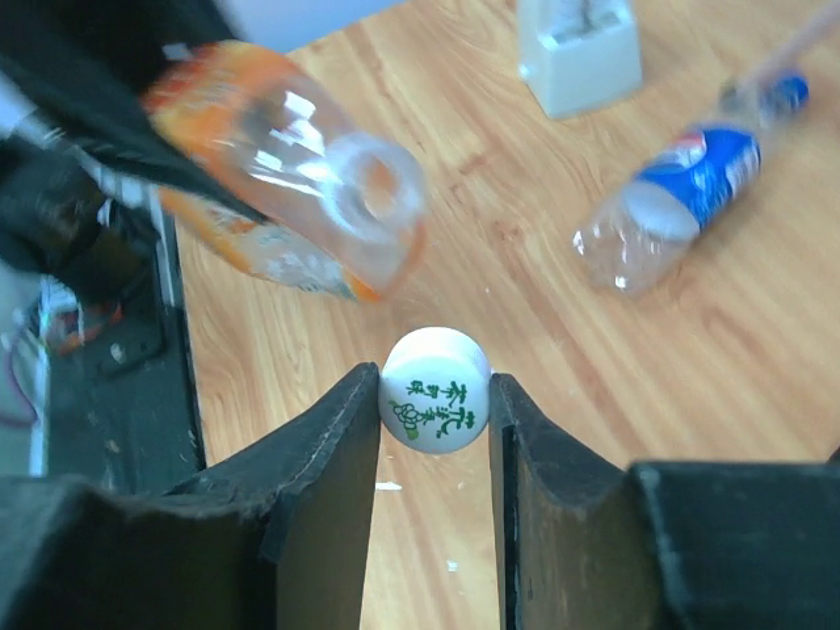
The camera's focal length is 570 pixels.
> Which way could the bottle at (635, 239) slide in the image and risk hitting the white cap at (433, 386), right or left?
Left
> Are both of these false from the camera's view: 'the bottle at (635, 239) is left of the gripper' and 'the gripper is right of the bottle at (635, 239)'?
Yes
